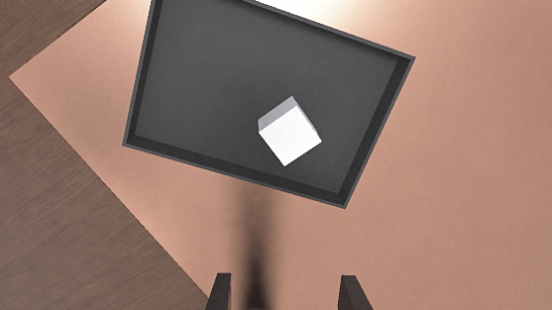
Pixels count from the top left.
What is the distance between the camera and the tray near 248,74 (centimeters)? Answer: 37.6 cm.
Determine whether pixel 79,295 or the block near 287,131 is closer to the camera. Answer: The block near 287,131.
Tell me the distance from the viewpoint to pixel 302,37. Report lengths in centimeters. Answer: 36.6 cm.
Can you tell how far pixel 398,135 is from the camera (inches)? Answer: 16.3 in.
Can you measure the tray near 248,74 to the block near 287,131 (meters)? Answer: 0.074 m.
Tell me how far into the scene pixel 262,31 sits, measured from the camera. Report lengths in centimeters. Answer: 36.2 cm.
